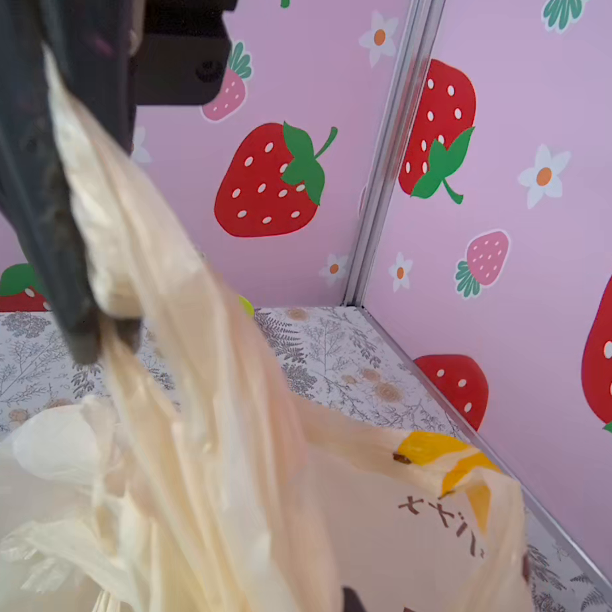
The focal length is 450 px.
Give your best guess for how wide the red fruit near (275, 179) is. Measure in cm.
About 16.1cm.

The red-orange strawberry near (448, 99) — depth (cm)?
About 63.4cm.

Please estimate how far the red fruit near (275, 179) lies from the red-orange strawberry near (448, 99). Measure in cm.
About 27.0cm.

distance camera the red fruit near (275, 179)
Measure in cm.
About 71.3cm.

